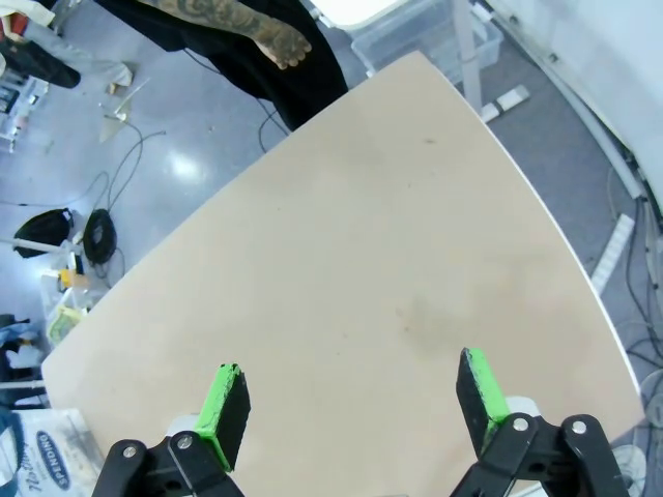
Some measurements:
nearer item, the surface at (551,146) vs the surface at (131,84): the surface at (551,146)
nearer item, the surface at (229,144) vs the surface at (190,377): the surface at (190,377)
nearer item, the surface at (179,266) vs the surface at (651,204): the surface at (179,266)
